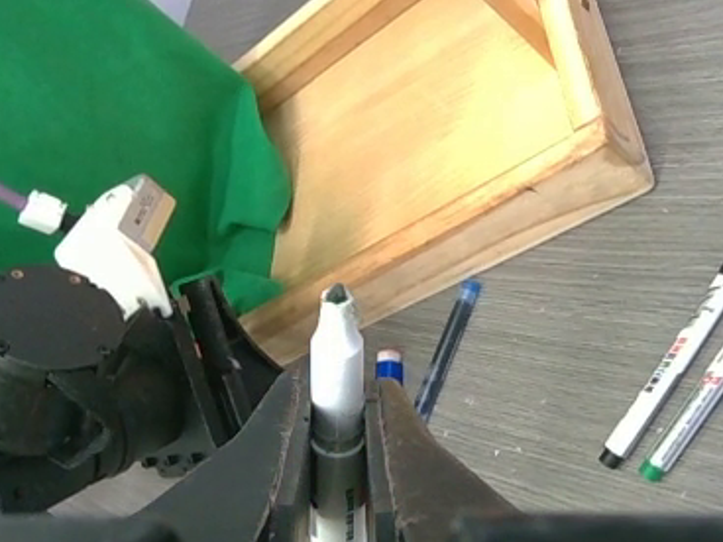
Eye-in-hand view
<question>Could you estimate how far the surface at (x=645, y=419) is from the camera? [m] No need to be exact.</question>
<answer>0.34 meters.</answer>
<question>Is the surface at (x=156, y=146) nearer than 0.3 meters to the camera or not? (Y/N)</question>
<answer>N.</answer>
